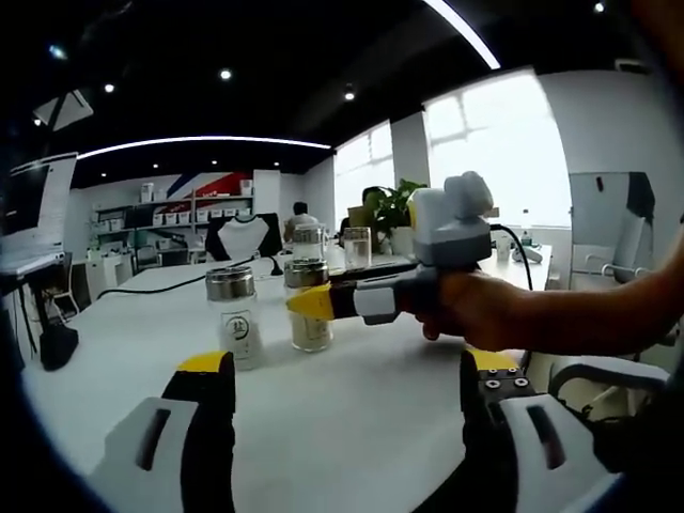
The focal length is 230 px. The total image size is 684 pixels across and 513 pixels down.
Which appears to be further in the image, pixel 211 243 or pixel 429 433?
pixel 211 243

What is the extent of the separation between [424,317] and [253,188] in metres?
5.34

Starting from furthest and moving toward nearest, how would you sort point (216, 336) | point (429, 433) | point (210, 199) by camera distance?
1. point (210, 199)
2. point (216, 336)
3. point (429, 433)

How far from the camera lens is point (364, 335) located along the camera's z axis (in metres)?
0.24

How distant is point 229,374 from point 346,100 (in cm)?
356.1

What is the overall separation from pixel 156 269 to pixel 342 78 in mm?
2875

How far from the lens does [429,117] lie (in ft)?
8.23

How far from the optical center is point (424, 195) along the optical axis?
6.51 inches

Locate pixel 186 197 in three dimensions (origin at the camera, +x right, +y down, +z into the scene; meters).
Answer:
(-3.630, -1.293, 3.910)

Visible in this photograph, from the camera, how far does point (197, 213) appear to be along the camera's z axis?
399.4 cm

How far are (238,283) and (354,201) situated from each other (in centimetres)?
401.7

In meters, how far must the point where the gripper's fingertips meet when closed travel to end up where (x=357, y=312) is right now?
0.04

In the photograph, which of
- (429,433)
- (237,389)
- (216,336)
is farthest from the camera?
(216,336)

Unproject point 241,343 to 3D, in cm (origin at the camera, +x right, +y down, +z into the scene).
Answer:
(-9.1, 7.4, 16.2)

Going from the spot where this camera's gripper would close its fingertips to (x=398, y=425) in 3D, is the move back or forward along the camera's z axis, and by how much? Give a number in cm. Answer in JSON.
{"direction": "back", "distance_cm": 1.9}

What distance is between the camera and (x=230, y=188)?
14.747 feet

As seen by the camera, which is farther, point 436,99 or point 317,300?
point 436,99

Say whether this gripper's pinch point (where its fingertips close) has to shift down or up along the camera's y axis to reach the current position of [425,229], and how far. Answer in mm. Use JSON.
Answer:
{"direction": "up", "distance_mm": 70}

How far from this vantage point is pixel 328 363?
0.605 feet

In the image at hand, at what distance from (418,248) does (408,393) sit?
0.386ft

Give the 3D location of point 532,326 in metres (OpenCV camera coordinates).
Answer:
(0.140, 0.054, 0.122)

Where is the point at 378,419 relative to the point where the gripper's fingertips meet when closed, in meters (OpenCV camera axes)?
(0.021, 0.054, -0.011)

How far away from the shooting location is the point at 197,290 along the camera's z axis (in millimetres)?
433

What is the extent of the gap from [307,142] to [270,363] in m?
4.18

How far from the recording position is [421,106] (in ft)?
8.15

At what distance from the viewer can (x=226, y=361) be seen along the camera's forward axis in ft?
0.30

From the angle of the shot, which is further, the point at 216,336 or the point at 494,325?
the point at 216,336
